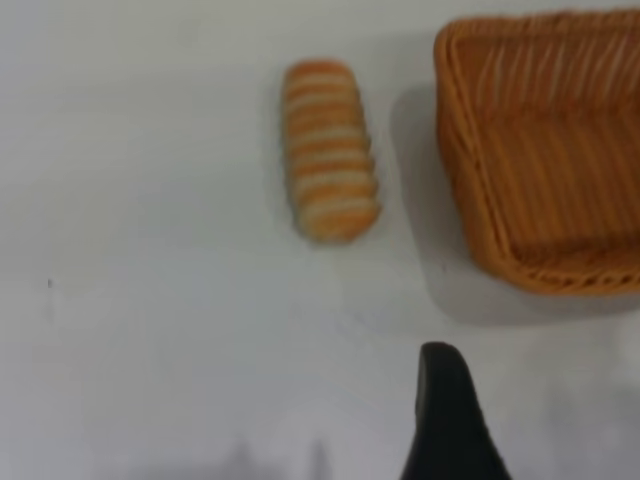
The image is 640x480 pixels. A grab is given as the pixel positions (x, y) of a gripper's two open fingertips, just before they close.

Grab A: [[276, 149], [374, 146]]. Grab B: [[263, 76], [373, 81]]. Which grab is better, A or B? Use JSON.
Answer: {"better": "A", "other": "slips"}

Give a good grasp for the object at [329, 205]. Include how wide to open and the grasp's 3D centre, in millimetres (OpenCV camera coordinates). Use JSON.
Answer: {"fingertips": [[271, 160], [381, 155]], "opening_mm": 85, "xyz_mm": [1, -68, 465]}

